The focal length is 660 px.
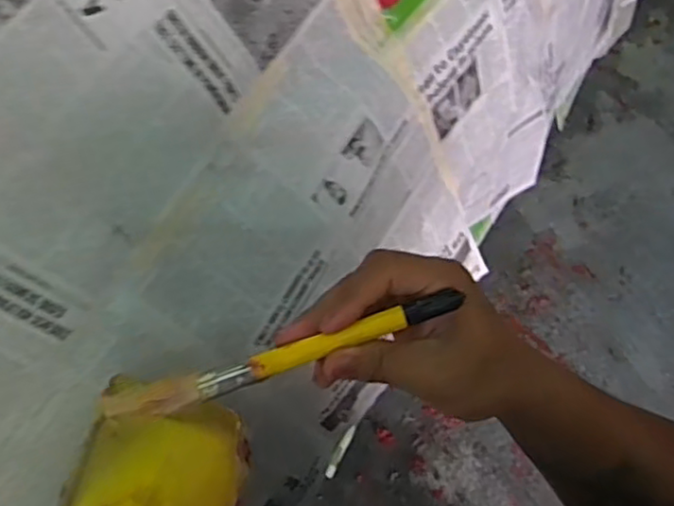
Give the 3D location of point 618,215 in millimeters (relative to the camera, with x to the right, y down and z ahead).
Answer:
(758, -102, 1715)

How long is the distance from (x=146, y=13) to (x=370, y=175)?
0.249 meters

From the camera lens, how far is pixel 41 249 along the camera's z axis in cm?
43.6

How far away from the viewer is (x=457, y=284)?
35.6 centimetres

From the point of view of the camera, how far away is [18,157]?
407mm

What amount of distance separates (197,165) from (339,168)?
14.2cm

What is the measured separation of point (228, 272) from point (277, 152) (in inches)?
4.17

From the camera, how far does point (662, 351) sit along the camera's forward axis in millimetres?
1545

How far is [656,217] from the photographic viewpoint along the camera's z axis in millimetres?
1733

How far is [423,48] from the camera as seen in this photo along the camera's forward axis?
644 mm

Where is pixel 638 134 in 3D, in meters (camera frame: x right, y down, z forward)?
(0.871, -0.342, 1.830)

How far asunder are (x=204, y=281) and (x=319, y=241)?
0.115 meters

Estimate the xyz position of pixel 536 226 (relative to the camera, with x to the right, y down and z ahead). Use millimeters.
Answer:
(527, -70, 1703)

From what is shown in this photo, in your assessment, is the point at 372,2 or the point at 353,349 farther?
the point at 372,2

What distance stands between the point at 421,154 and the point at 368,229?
0.110 metres

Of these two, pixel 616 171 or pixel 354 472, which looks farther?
pixel 616 171

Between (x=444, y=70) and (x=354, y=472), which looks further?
(x=354, y=472)

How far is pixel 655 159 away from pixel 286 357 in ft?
5.795

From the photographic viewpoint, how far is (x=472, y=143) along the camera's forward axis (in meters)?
0.774

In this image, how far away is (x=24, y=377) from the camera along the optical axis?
45.7 centimetres

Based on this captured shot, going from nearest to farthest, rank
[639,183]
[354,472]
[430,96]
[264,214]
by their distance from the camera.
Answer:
[264,214]
[430,96]
[354,472]
[639,183]

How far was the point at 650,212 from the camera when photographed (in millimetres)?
1733

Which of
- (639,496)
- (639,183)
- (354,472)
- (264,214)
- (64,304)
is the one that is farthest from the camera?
(639,183)
